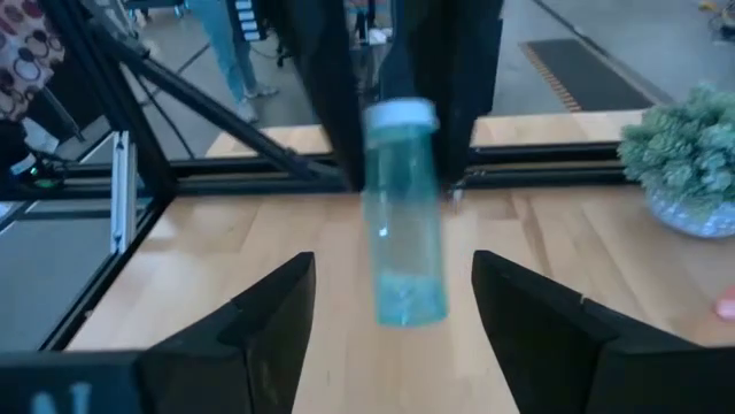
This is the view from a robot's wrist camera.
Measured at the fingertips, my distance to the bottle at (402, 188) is 0.025 metres.
